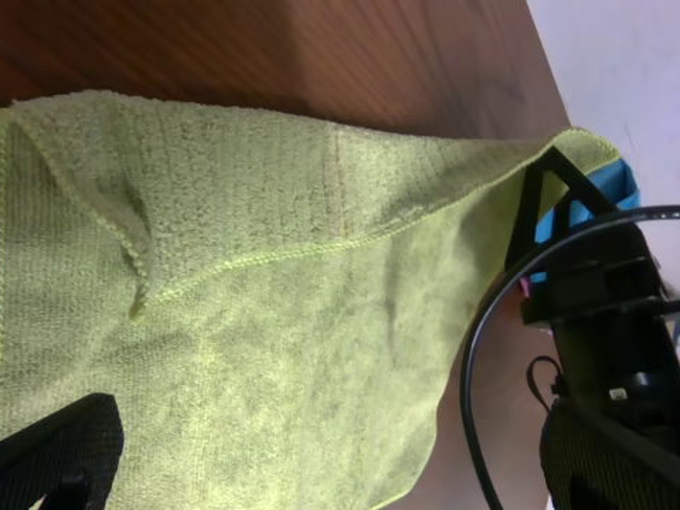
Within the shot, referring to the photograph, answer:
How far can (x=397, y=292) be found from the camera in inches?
11.93

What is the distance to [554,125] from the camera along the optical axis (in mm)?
517

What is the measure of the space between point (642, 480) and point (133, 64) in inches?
6.83

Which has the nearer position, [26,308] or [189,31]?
[26,308]

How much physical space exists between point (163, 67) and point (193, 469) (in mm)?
167

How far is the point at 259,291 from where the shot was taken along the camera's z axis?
0.692ft

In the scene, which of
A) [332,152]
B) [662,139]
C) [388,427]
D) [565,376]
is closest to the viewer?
[332,152]

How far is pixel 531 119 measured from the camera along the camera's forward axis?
46.0cm

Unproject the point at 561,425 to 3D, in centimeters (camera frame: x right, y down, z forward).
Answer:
(4.3, 3.3, 8.9)

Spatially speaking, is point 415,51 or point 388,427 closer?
point 415,51

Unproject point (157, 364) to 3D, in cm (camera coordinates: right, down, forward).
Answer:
(-7.2, 4.3, 17.9)

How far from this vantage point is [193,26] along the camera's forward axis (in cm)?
16.9

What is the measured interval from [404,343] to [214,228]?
18.8cm

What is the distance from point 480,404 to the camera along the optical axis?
1.567 feet

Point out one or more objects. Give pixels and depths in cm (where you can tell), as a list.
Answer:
- black cable (469, 354)
- cloth (267, 284): 21.3 cm

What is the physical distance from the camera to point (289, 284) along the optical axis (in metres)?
0.225

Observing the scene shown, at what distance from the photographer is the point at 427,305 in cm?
33.8

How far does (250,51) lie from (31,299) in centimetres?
12.5
